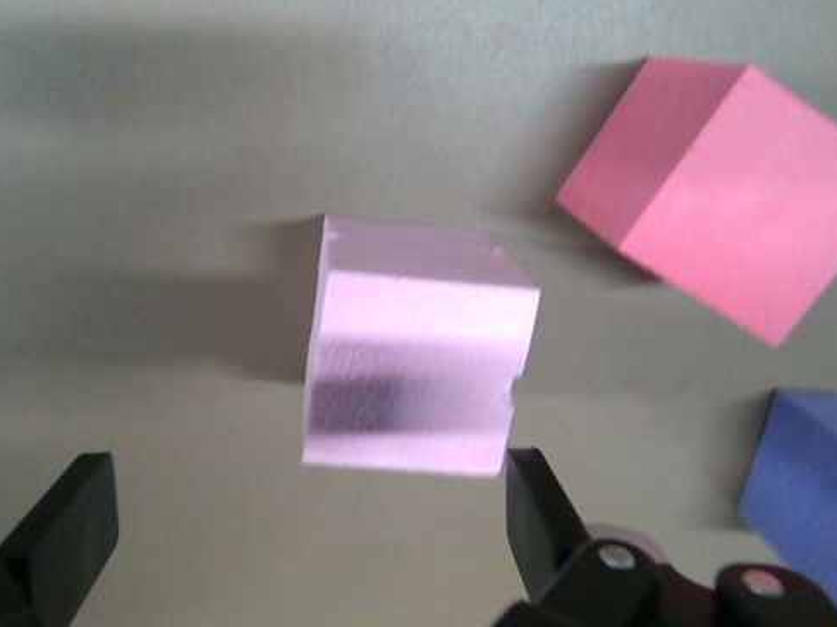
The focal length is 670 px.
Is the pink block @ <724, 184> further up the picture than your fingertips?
Yes
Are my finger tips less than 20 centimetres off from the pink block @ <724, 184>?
Yes
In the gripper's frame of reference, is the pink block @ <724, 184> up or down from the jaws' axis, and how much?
6.6 centimetres up
